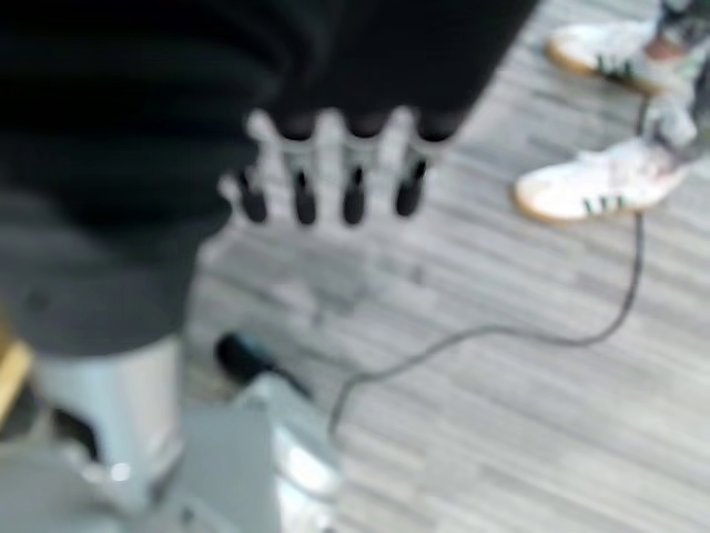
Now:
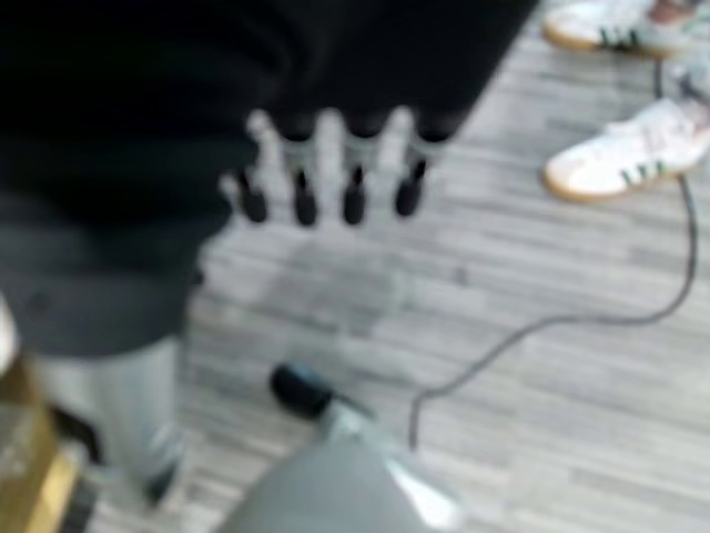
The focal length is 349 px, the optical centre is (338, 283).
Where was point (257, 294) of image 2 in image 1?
[220, 261]
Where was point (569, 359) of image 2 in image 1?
[500, 366]
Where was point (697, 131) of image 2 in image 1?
[659, 175]
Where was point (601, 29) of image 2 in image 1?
[599, 55]
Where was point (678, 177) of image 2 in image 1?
[636, 213]
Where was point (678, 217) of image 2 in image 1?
[628, 251]
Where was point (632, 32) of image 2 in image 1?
[627, 64]
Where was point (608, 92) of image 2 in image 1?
[592, 120]
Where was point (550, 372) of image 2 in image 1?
[480, 376]
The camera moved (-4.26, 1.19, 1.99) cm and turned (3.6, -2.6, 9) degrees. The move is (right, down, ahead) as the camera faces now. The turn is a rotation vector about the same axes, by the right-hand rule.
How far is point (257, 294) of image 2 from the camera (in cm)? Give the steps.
Same point in image 1: (220, 261)
Lens distortion: small
With the camera's turn undone = (220, 261) rotated by (-3.6, 2.6, -9) degrees = (237, 300)
Shift in x = 237 - 257 = -20 px
Pixels from centre = 237 - 338 = -101 px
Depth = (focal length * move right - pixels from centre * move ahead) / shift = (349 * (-4.26) - (-101) * 1.99) / (-20) = (-1486.74 - (-200.99)) / (-20) = -1285.75 / (-20) = 64.3 cm
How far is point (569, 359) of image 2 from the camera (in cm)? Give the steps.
Same point in image 1: (500, 366)
Lens distortion: small
With the camera's turn undone = (500, 366) rotated by (-3.6, 2.6, -9) degrees = (536, 363)
Shift in x = 536 - 569 = -33 px
Pixels from centre = 536 - 338 = 198 px
Depth = (focal length * move right - pixels from centre * move ahead) / shift = (349 * (-4.26) - 198 * 1.99) / (-33) = (-1486.74 - 394.02) / (-33) = -1880.76 / (-33) = 57.0 cm
